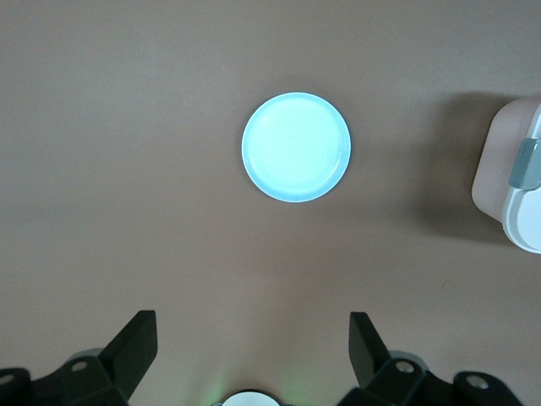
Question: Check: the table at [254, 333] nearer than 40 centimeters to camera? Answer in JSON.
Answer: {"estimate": false}

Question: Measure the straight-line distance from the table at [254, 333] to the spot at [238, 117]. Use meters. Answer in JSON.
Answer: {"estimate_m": 0.431}

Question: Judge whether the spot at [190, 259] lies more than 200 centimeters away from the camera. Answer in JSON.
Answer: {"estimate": false}

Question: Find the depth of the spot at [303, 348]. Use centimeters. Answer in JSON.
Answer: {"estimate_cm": 68.4}

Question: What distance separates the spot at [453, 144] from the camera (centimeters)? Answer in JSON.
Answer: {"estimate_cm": 56.3}

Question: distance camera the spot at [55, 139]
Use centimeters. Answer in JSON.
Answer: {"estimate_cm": 58.3}

